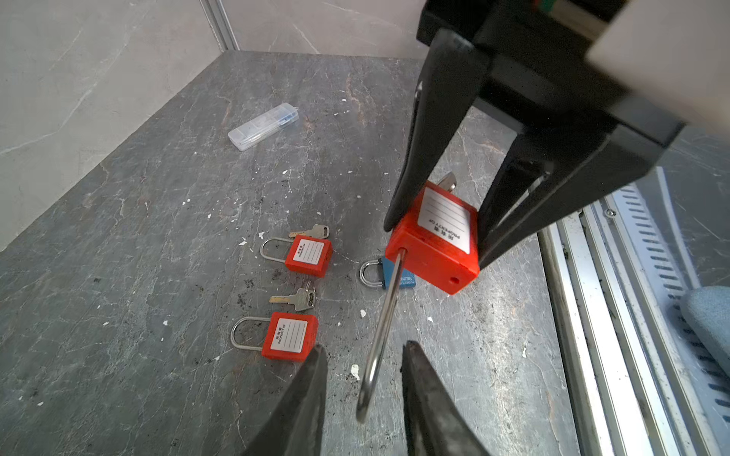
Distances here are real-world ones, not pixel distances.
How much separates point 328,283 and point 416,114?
0.240 metres

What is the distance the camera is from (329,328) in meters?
0.271

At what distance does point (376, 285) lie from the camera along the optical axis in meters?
0.293

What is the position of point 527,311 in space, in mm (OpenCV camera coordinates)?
(172, 94, 269)

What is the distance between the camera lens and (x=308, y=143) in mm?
446

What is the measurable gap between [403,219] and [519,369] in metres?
0.224

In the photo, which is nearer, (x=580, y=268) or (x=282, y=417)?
(x=282, y=417)

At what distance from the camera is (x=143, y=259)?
33.1 cm

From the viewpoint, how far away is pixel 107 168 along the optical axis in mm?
436

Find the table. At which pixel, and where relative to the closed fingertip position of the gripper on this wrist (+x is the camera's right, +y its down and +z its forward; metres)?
[157,237], offset (-0.281, -0.023, 0.255)

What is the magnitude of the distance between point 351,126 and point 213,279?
317 mm

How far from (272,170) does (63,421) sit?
1.083ft

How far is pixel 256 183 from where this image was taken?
15.72 inches

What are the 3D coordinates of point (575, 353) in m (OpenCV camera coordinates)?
(0.203, 0.124, 0.246)

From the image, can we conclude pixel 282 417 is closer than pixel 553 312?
Yes

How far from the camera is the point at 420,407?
0.071 metres

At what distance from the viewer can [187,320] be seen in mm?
284

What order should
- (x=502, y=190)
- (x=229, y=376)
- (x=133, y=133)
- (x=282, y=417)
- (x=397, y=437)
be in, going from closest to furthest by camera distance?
(x=282, y=417) < (x=502, y=190) < (x=397, y=437) < (x=229, y=376) < (x=133, y=133)
